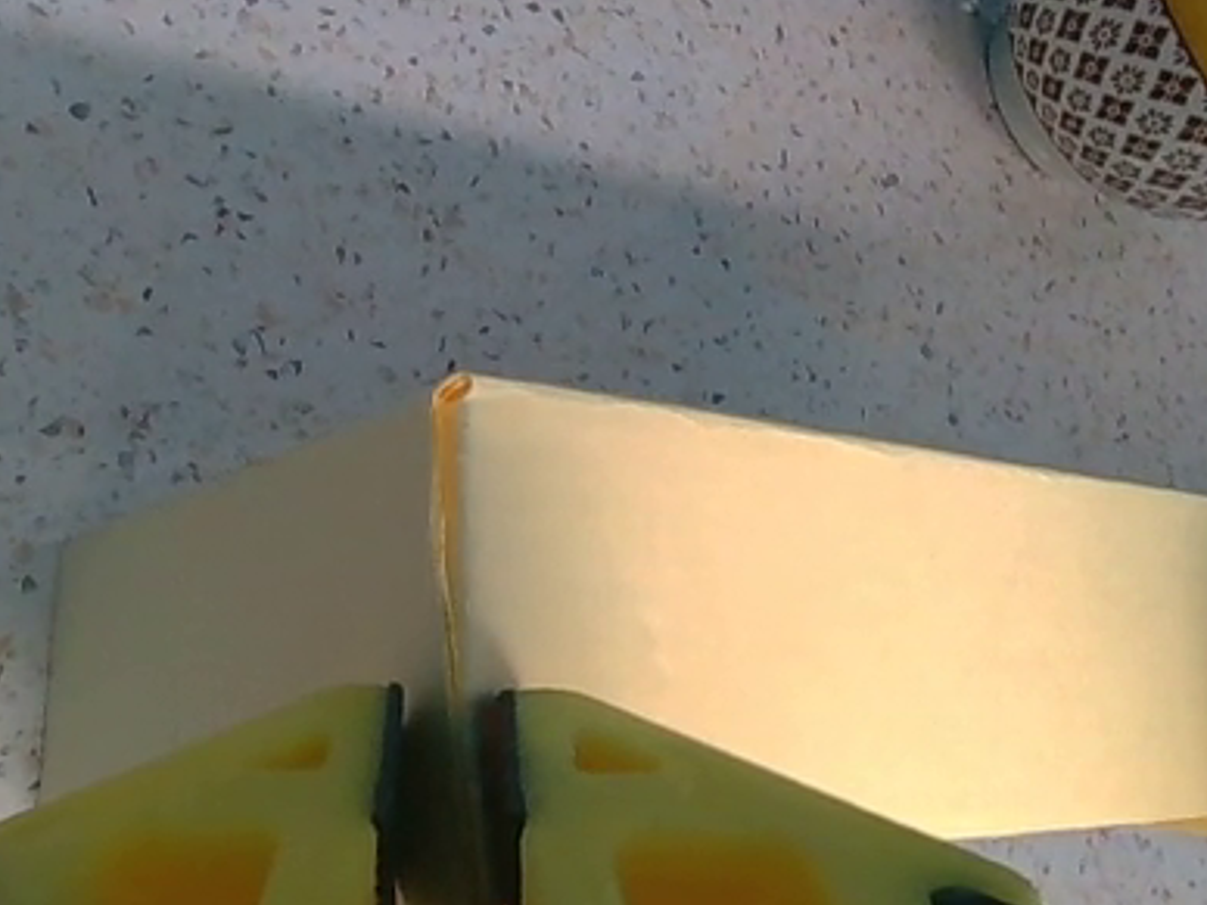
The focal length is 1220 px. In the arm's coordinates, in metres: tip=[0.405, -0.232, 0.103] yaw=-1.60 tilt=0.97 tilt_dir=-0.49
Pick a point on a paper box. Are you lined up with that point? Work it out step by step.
Paper box: at (975, 648)
Spot straight below the gripper: (448, 757)
Error right in the image ≈ 0.060 m
Error up in the image ≈ 0.011 m
Image right, in the arm's axes = (cos(yaw), sin(yaw)) = (cos(-1.60), sin(-1.60)) = (-0.029, -1.000)
Image up, in the arm's axes = (-sin(yaw), cos(yaw)) = (1.000, -0.029)
Move = error right * image right + error up * image up = 0.060 * (-0.029, -1.000) + 0.011 * (1.000, -0.029) = (0.009, -0.060) m
Target = tip + move = (0.405, -0.232) + (0.009, -0.060) = (0.414, -0.292) m
Distance to move = sqrt(0.009^2 + (-0.060)^2) = 0.061 m
Lined up (within 0.02 m)? 0.061 >= 0.02, so no
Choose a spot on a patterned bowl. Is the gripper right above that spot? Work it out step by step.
Patterned bowl: at (1105, 97)
Spot straight below the gripper: (448, 757)
Error right in the image ≈ 0.223 m
Error up in the image ≈ 0.154 m
Image right, in the arm's axes = (cos(yaw), sin(yaw)) = (cos(-1.60), sin(-1.60)) = (-0.029, -1.000)
Image up, in the arm's axes = (-sin(yaw), cos(yaw)) = (1.000, -0.029)
Move = error right * image right + error up * image up = 0.223 * (-0.029, -1.000) + 0.154 * (1.000, -0.029) = (0.148, -0.227) m
Target = tip + move = (0.405, -0.232) + (0.148, -0.227) = (0.553, -0.459) m
Distance to move = sqrt(0.148^2 + (-0.227)^2) = 0.271 m
Lined up (within 0.02 m)? 0.271 >= 0.02, so no
